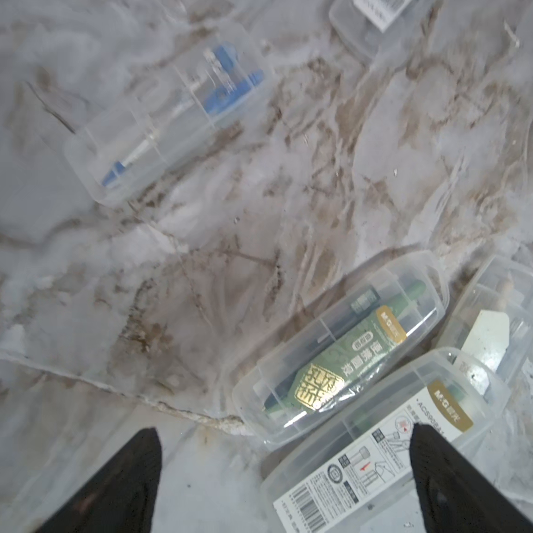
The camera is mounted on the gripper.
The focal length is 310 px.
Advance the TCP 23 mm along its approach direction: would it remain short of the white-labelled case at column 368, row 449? Yes
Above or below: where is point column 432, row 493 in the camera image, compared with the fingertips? Below
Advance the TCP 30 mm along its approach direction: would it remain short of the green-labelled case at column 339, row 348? Yes
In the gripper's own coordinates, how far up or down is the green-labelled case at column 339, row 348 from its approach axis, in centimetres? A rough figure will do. 3 cm down
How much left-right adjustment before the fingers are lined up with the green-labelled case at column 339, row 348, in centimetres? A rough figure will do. 3 cm right
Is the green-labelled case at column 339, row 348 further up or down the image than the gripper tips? Up
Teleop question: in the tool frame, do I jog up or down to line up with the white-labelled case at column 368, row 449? Down
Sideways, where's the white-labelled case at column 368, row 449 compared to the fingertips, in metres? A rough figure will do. 0.04 m right
